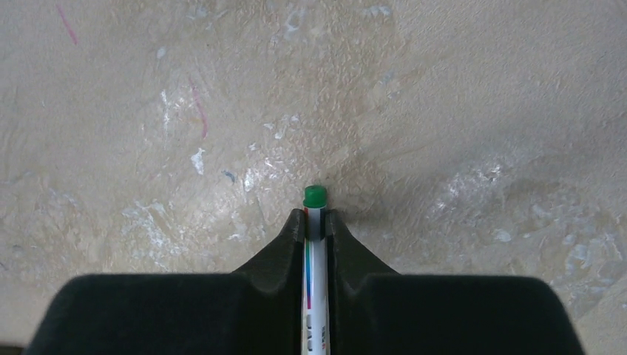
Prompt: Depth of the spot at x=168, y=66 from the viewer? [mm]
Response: Looks like 145 mm.

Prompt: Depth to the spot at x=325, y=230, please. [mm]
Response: It's roughly 141 mm from the lens.

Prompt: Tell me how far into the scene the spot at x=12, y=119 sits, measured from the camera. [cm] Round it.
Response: Roughly 17 cm from the viewpoint.

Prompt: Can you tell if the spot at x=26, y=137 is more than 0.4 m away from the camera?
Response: no

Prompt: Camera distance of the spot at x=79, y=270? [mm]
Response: 197 mm or so.

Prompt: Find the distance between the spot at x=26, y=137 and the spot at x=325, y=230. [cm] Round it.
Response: Somewhere around 17 cm.

